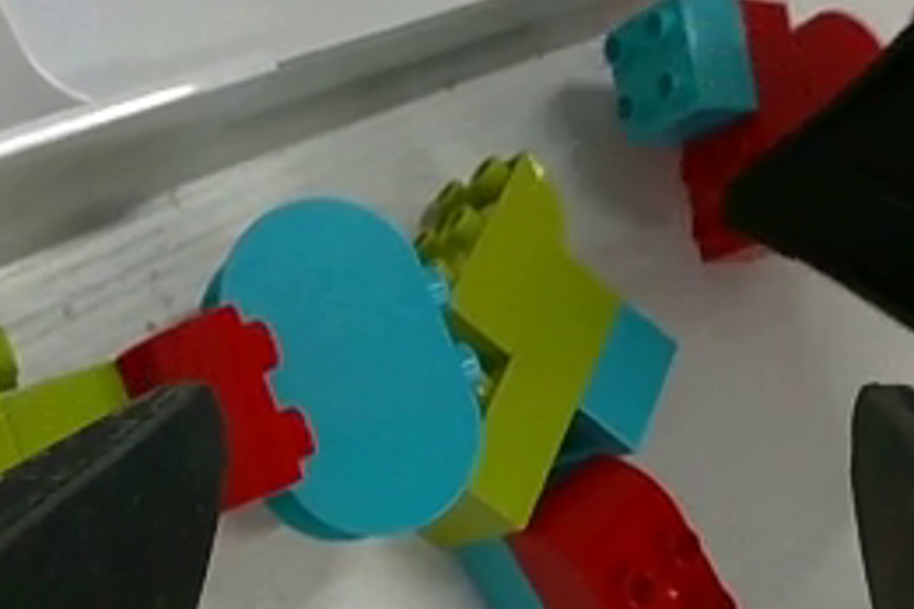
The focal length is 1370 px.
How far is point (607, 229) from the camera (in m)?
0.367
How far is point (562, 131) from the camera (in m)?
0.368
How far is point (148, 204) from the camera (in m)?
0.287
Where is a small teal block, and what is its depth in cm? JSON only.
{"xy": [681, 61], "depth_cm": 34.0}
